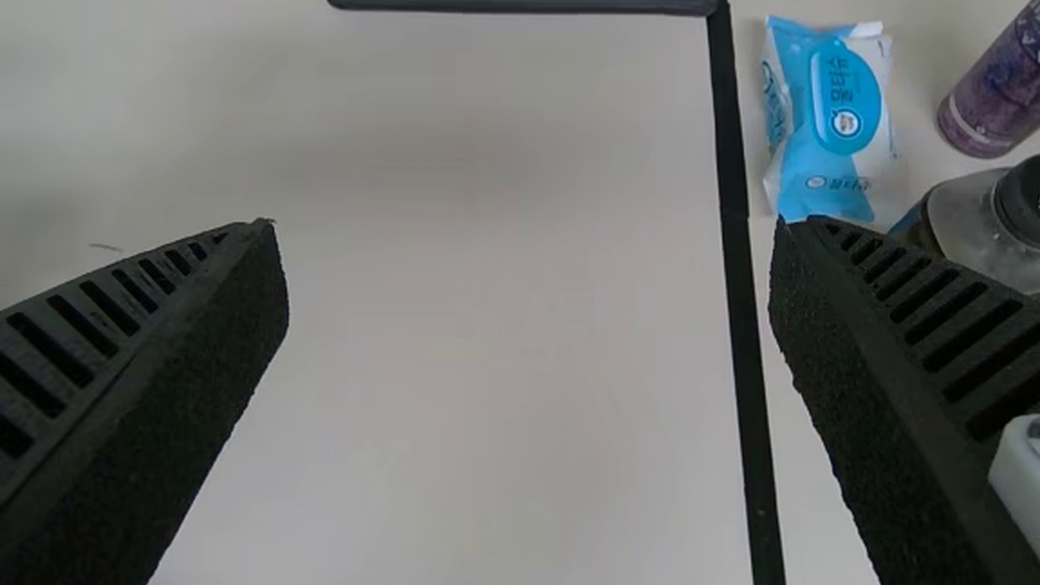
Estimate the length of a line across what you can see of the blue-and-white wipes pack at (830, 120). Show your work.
Real size: about 7.9 cm
Edge pixels: (767, 122), (890, 120)
Apparent size = sqrt((890 - 767)^2 + (122 - 120)^2) = 123 px
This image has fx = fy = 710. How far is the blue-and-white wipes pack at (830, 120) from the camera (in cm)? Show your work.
Depth = focal length * real size / apparent size = 710 * 7.9 / 123 = 45.6 cm
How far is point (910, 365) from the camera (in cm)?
7.7
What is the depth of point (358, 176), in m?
0.482
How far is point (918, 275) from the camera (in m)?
0.091
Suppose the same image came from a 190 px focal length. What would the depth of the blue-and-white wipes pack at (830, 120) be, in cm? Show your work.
Depth = focal length * real size / apparent size = 190 * 7.9 / 123 = 12.2 cm
